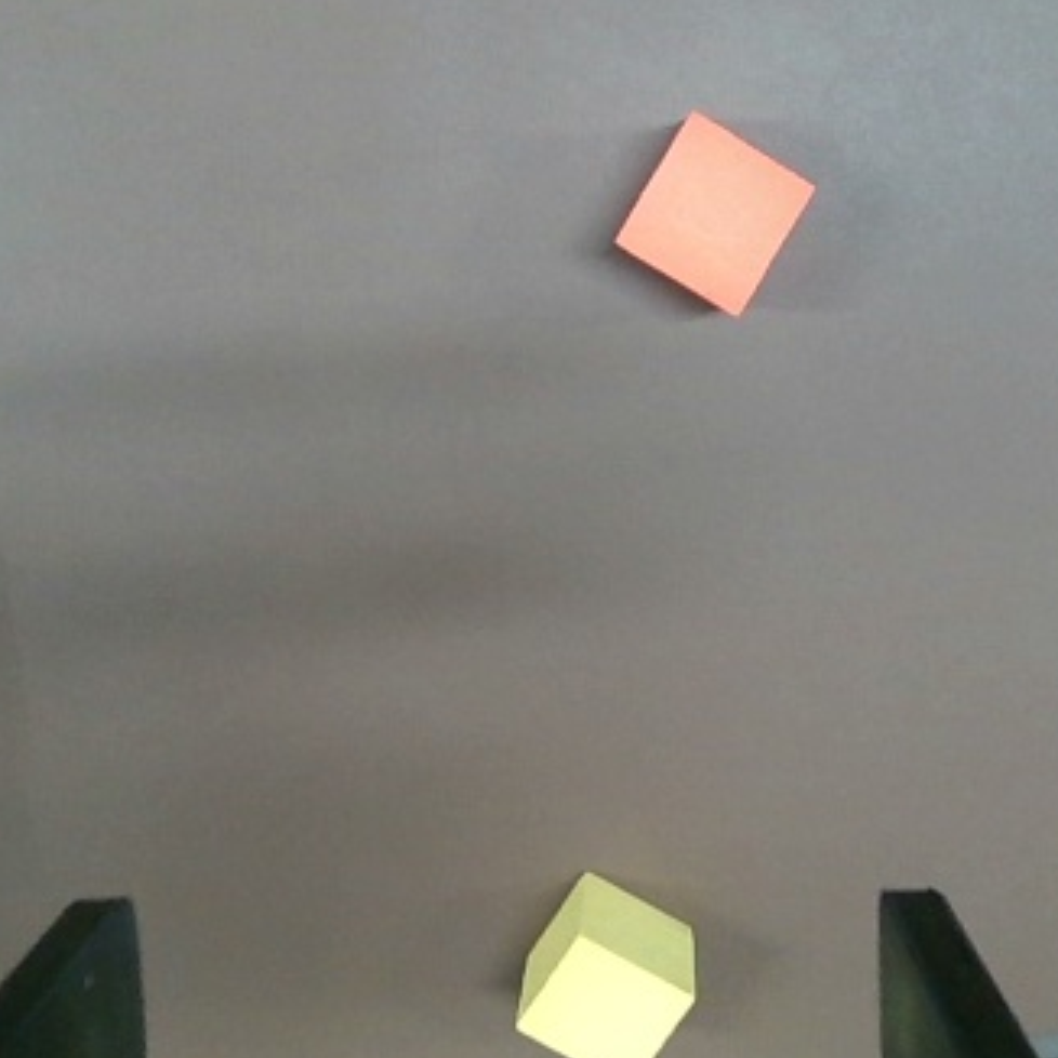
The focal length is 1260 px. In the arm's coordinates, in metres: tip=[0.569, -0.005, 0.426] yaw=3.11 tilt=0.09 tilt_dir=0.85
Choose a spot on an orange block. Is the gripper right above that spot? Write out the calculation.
Orange block: pixel (712, 215)
Where the gripper would land: (618, 410)
Offset right in the image ≈ 0.040 m
Offset up in the image ≈ 0.089 m
Image right, in the arm's axes = (cos(yaw), sin(yaw)) = (cos(3.11), sin(3.11)) = (-1.000, 0.032)
Image up, in the arm's axes = (-sin(yaw), cos(yaw)) = (-0.032, -1.000)
Move = offset right × image right + offset up × image up = 0.040 × (-1.000, 0.032) + 0.089 × (-0.032, -1.000) = (-0.043, -0.088) m
Goal = tip + move = (0.569, -0.005) + (-0.043, -0.088) = (0.526, -0.093) m
Length of the move = √((-0.043)² + (-0.088)²) = 0.098 m
Lined up (within 0.02 m)? 0.098 ≥ 0.02, so no
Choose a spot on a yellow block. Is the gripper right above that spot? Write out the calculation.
Yellow block: pixel (611, 962)
Where the gripper would land: (618, 410)
Offset right in the image ≈ -0.002 m
Offset up in the image ≈ -0.248 m
Image right, in the arm's axes = (cos(yaw), sin(yaw)) = (cos(3.11), sin(3.11)) = (-1.000, 0.032)
Image up, in the arm's axes = (-sin(yaw), cos(yaw)) = (-0.032, -1.000)
Move = offset right × image right + offset up × image up = -0.002 × (-1.000, 0.032) + (-0.248) × (-0.032, -1.000) = (0.010, 0.248) m
Goal = tip + move = (0.569, -0.005) + (0.010, 0.248) = (0.579, 0.243) m
Length of the move = √(0.010² + 0.248²) = 0.248 m
Lined up (within 0.02 m)? 0.248 ≥ 0.02, so no
